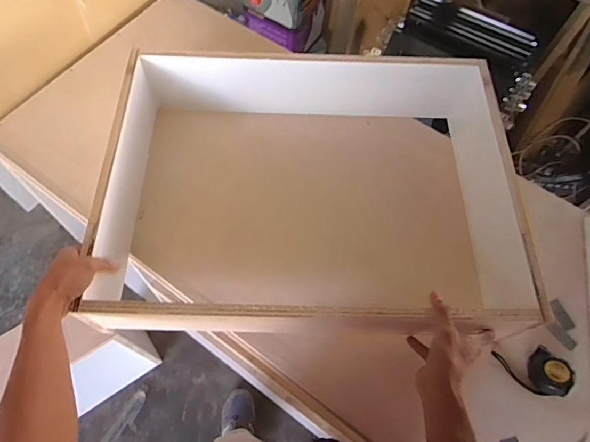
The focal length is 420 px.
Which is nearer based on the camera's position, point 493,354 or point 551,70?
point 493,354

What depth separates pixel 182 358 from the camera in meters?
1.436

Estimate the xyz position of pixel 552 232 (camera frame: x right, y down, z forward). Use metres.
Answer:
(0.469, 0.021, 0.795)

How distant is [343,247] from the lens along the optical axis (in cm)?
86.7

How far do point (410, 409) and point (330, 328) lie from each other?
6.58 inches

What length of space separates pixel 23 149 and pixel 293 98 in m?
0.575

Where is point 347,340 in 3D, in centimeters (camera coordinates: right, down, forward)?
(8.5, 19.4, 69.3)

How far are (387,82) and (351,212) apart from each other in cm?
27.6

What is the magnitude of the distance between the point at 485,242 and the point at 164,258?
0.564 meters

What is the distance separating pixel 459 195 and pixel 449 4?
859 millimetres

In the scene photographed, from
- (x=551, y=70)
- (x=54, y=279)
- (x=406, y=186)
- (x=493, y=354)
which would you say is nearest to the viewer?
(x=54, y=279)

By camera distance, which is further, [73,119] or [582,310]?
[73,119]

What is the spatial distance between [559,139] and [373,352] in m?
1.543

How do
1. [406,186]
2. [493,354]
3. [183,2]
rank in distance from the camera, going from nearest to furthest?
[493,354]
[406,186]
[183,2]

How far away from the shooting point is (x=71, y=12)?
0.874 metres

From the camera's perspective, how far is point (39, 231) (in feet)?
5.346

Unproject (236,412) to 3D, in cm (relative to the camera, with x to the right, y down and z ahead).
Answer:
(-18.3, 60.3, 132.5)

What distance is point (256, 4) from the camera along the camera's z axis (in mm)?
1438

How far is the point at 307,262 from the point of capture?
84.8 centimetres

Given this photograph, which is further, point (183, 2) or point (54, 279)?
point (183, 2)

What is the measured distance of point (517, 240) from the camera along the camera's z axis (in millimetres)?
653

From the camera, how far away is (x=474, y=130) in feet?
2.631

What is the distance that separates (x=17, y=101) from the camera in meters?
0.859
